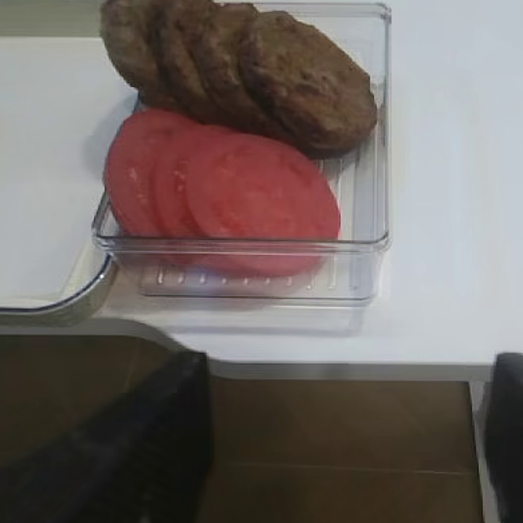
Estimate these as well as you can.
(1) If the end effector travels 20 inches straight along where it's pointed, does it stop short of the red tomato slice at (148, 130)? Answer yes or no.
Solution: no
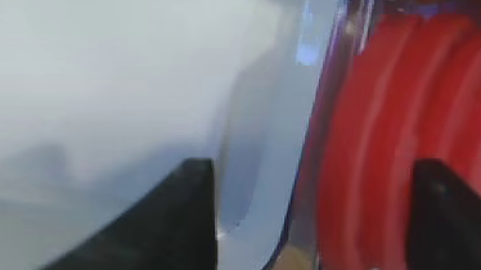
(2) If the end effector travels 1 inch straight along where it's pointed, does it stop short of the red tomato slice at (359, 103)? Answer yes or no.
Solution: yes
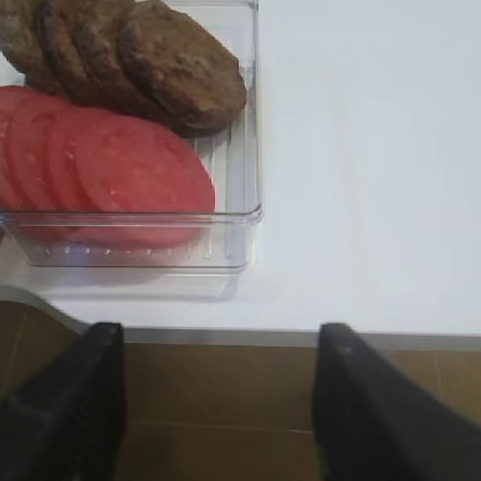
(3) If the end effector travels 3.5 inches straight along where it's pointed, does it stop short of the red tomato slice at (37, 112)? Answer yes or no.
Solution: yes
